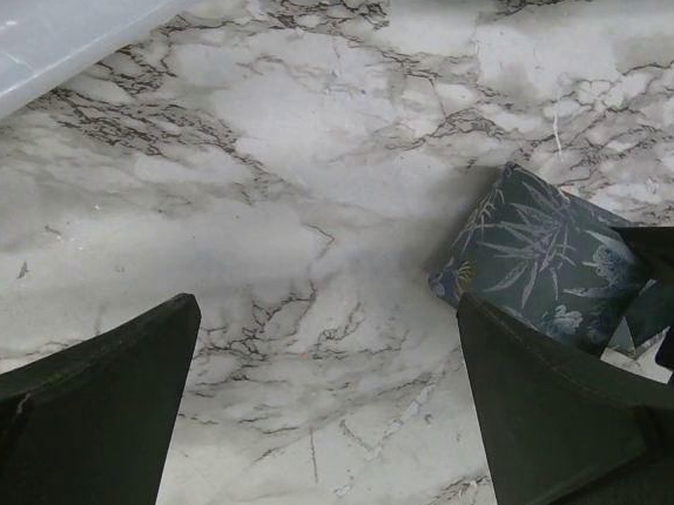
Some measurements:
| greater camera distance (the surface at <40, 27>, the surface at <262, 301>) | surface at <262, 301> |
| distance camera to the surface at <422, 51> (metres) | 0.22 |
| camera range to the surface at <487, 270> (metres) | 0.20 |
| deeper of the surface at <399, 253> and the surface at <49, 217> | surface at <399, 253> |
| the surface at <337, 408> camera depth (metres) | 0.24 |
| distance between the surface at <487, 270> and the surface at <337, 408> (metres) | 0.10 |
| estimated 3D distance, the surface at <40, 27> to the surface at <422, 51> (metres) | 0.17 |
